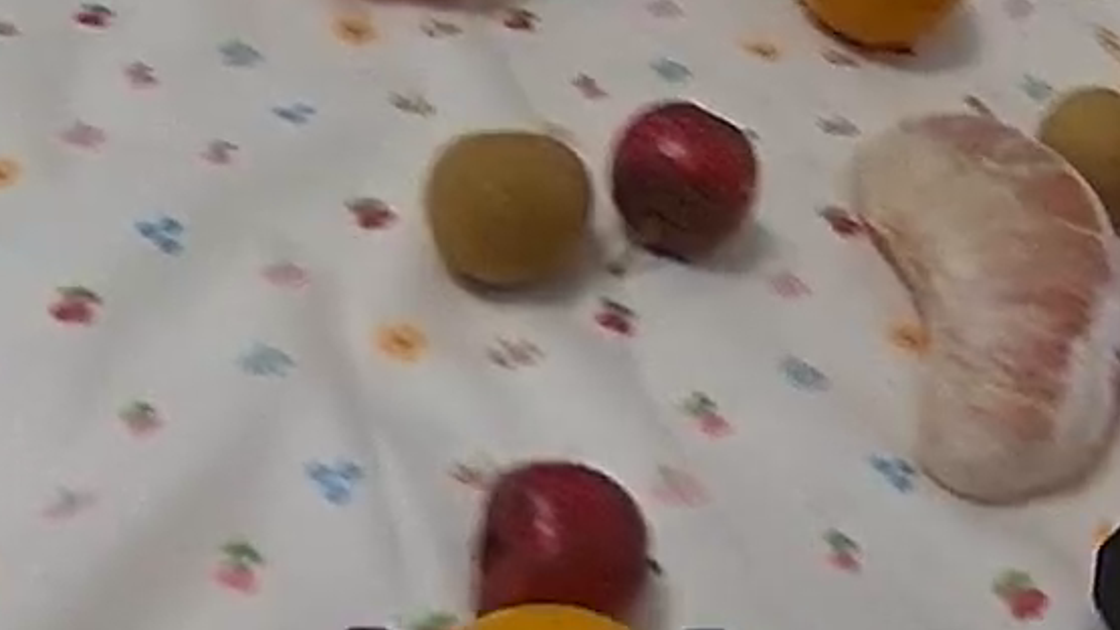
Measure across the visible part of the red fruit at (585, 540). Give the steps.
Physical size ~ 2.2 cm
Opposite edges: (477, 537), (649, 542)
Size in pixels = sqrt((649 - 477)**2 + (542 - 537)**2) = 172 px
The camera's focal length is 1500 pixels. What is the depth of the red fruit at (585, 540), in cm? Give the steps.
Depth = focal length * physical size / size in pixels = 1500 * 2.2 / 172 = 19.2 cm
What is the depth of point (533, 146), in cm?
24.4
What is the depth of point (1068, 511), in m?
0.23
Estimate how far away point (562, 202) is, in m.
0.24
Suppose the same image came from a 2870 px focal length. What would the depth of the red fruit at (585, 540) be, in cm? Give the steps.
Depth = focal length * physical size / size in pixels = 2870 * 2.2 / 172 = 36.7 cm
